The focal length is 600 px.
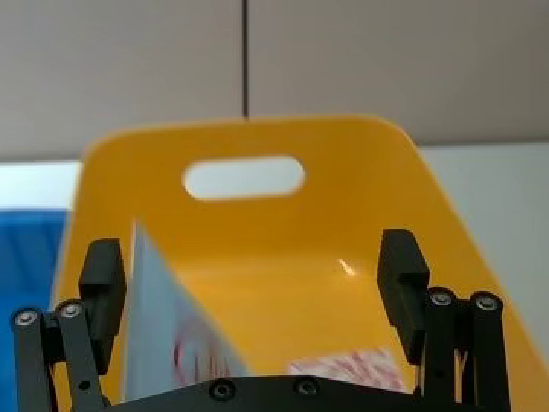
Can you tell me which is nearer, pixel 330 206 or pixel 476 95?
pixel 330 206

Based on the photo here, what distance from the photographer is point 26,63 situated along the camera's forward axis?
431 millimetres

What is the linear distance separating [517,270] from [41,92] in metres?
0.366

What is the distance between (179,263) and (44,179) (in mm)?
180

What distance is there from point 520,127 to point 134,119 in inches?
12.11

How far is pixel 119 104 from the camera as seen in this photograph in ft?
1.498

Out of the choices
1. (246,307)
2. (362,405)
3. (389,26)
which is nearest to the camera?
(362,405)

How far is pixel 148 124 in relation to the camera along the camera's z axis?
0.469m

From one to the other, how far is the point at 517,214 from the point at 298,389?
37.5cm

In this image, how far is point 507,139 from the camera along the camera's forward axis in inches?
19.70

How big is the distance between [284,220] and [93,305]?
21.9 cm

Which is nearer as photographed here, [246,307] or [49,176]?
[246,307]

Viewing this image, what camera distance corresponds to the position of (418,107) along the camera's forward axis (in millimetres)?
469

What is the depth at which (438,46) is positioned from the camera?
0.438 metres

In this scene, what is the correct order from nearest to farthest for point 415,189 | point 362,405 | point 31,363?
point 362,405
point 31,363
point 415,189

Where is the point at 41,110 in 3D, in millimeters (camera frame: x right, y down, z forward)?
(-183, -75, 458)

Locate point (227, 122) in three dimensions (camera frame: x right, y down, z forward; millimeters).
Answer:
(-26, -45, 324)

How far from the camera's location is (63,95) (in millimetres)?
450

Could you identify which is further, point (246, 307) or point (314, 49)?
point (314, 49)

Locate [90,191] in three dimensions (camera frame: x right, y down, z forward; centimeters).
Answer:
(-9.7, -0.8, 31.1)

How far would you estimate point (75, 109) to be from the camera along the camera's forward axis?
1.504 ft

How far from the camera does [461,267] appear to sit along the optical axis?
27.1cm

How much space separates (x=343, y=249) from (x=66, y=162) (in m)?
0.253
